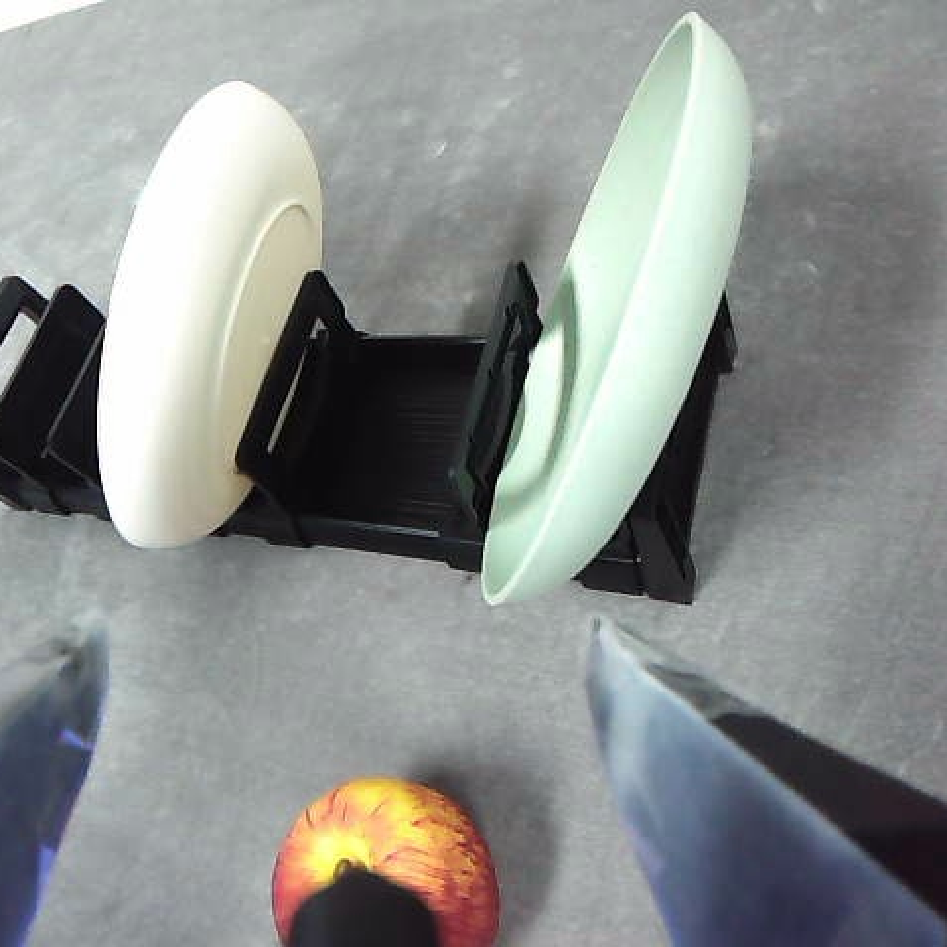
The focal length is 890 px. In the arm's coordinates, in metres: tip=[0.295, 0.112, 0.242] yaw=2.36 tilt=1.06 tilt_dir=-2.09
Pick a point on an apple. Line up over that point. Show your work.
Apple: at (387, 851)
Where the gripper would land: (614, 912)
Error right in the picture ≈ -0.057 m
Error up in the picture ≈ 0.011 m
Picture right, in the arm's axes = (cos(yaw), sin(yaw)) = (cos(2.36), sin(2.36)) = (-0.710, 0.704)
Picture up, in the arm's axes = (-sin(yaw), cos(yaw)) = (-0.704, -0.710)
Move = error right · picture right + error up · picture up = -0.057 · (-0.710, 0.704) + 0.011 · (-0.704, -0.710) = (0.033, -0.048) m
Goal = tip + move = (0.295, 0.112) + (0.033, -0.048) = (0.328, 0.064) m
Distance to move = √(0.033² + (-0.048)²) = 0.058 m
Lined up already (within 0.02 m)? 0.058 ≥ 0.02, so no
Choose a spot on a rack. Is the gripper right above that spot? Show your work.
Rack: at (373, 423)
Where the gripper would land: (614, 912)
Error right in the picture ≈ -0.080 m
Error up in the picture ≈ 0.225 m
Picture right, in the arm's axes = (cos(yaw), sin(yaw)) = (cos(2.36), sin(2.36)) = (-0.710, 0.704)
Picture up, in the arm's axes = (-sin(yaw), cos(yaw)) = (-0.704, -0.710)
Move = error right · picture right + error up · picture up = -0.080 · (-0.710, 0.704) + 0.225 · (-0.704, -0.710) = (-0.102, -0.216) m
Goal = tip + move = (0.295, 0.112) + (-0.102, -0.216) = (0.193, -0.104) m
Distance to move = √((-0.102)² + (-0.216)²) = 0.239 m
Lined up (within 0.02 m)? 0.239 ≥ 0.02, so no
